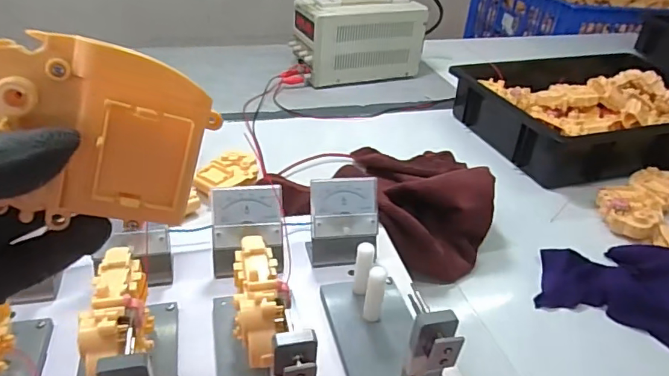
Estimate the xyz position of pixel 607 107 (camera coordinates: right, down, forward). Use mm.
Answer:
(504, -147, 916)

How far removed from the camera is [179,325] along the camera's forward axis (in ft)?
1.267

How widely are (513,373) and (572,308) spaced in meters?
0.137

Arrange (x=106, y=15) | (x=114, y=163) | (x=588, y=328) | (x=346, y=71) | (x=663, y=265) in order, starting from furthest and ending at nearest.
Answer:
1. (x=106, y=15)
2. (x=346, y=71)
3. (x=663, y=265)
4. (x=588, y=328)
5. (x=114, y=163)

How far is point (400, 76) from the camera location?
3.550ft

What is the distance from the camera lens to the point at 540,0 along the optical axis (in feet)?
5.257

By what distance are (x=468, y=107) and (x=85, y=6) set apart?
6.148 ft

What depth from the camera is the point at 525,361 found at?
468 millimetres

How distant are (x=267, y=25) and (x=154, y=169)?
7.605 feet

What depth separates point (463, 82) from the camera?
0.896m

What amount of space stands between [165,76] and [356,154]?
569 mm

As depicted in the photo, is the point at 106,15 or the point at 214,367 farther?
the point at 106,15

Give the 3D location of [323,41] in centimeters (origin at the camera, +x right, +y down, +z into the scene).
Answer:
(-2.1, -28.2, 95.3)

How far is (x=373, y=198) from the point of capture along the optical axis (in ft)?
1.531

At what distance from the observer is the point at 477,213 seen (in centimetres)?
57.3

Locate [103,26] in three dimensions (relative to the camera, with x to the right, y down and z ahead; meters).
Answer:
(-1.020, -0.712, 2.144)

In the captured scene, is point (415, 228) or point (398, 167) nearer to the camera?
point (415, 228)

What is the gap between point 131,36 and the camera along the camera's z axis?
220.3cm

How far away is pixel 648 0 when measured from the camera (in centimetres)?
187.7

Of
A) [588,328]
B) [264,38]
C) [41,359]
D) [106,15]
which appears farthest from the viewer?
[264,38]

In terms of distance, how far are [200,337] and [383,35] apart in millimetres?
787

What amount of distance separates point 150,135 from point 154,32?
89.80 inches

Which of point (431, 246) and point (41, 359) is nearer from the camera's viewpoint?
point (41, 359)
